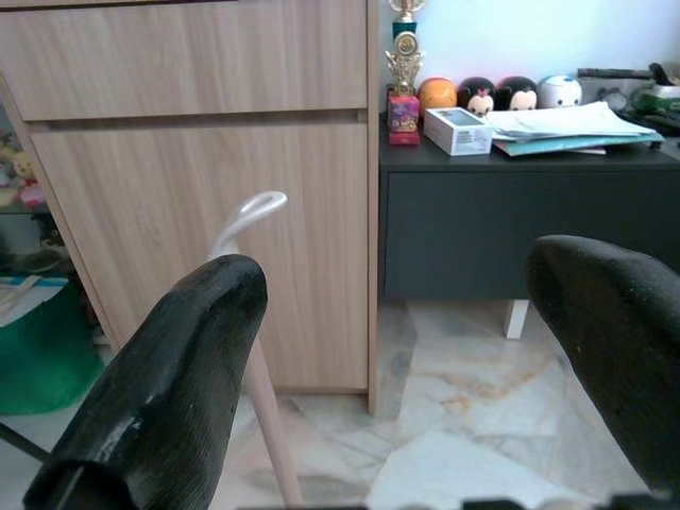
**please estimate depth for pixel column 275, row 74
(Unit: millimeters) Answer in JSON.**
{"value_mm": 608}

**Need the closer of pixel column 408, row 454 and pixel column 349, row 98 to the camera. Answer in JSON.**
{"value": "pixel column 349, row 98"}

**Which is farther away in this picture, pixel column 198, row 65 or pixel column 539, row 117? Answer in JSON.**
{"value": "pixel column 539, row 117"}

**please estimate depth for pixel column 491, row 75
(Unit: millimeters) Answer in JSON.**
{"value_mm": 1112}

**Checking: how far is pixel column 324, row 401 from my camera right now in millimeters? Answer in JSON.**
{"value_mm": 1028}

